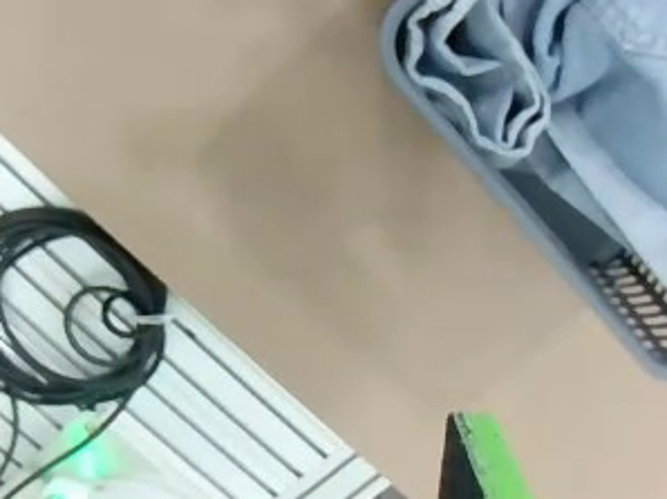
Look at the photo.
(1) From where the camera stands, is the point at column 115, row 287 or the point at column 455, row 173 closer? Reply in plain English.
Solution: The point at column 455, row 173, it seems.
(2) Tell me if the point at column 209, row 330 is nearer to the camera than 35 cm. (Y/N)
Solution: N.
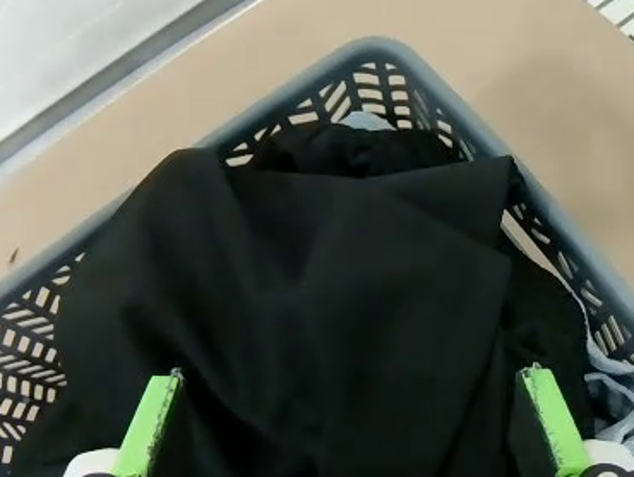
(3) From where the camera stands, is the point at column 360, row 445 or the point at column 550, row 6 closer? Reply in plain English.
Solution: The point at column 360, row 445, it seems.
(4) Tell me if the point at column 552, row 462 is nearer to the camera than 20 cm. (Y/N)
Solution: Y.
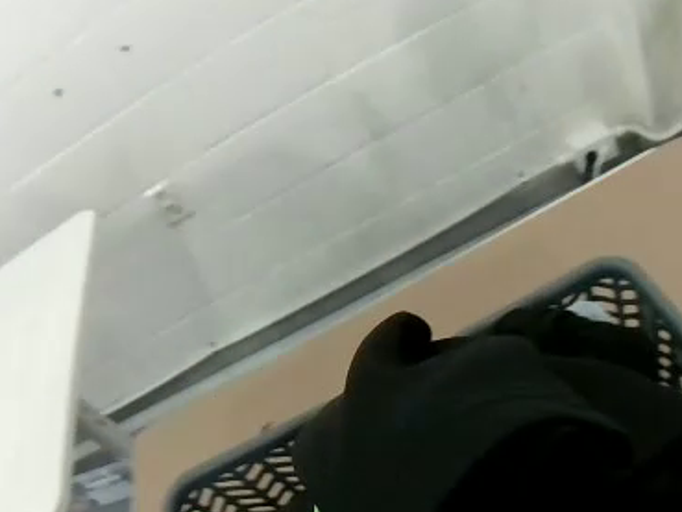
(5) From where the camera stands, is the point at column 522, row 69 or the point at column 61, row 405 closer? Reply in plain English.
Solution: The point at column 61, row 405, it seems.
(6) Tell me if the point at column 518, row 21 is nearer to the camera than 200 cm. (Y/N)
Solution: Y.
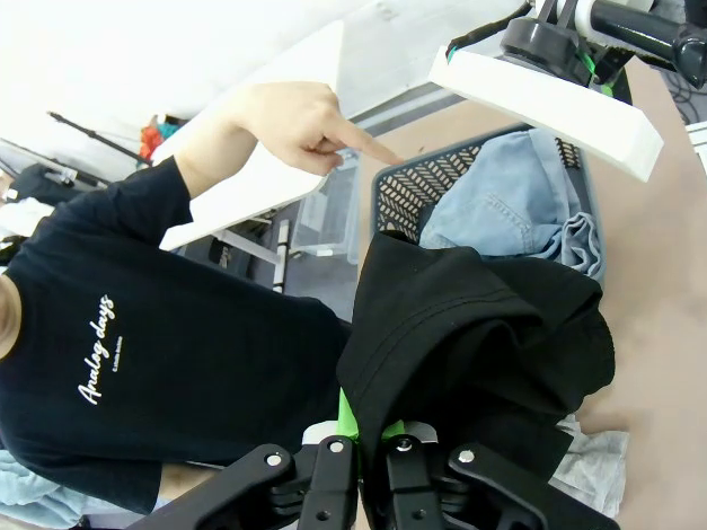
(7) From where the camera stands, is the point at column 46, row 305 or the point at column 293, row 42 closer? Reply in plain English.
Solution: The point at column 46, row 305, it seems.
(8) Tell me if the point at column 431, row 50 is nearer to the camera than 200 cm. (Y/N)
Solution: Y.
